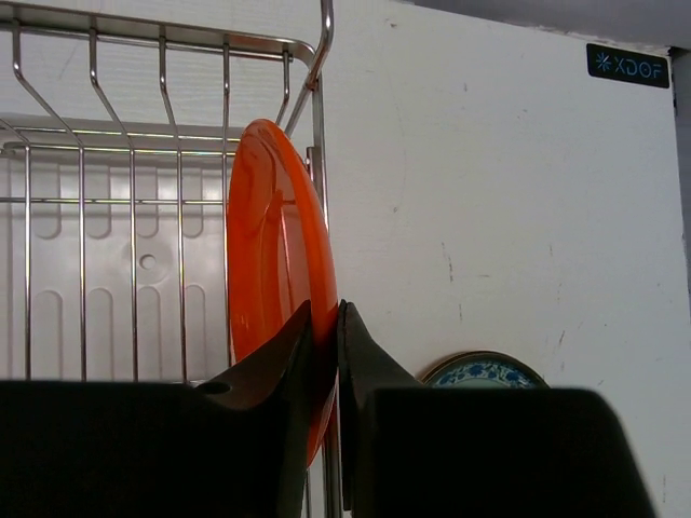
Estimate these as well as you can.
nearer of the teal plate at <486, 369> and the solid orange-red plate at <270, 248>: the solid orange-red plate
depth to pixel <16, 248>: 10.0in
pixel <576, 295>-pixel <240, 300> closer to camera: pixel <240, 300>
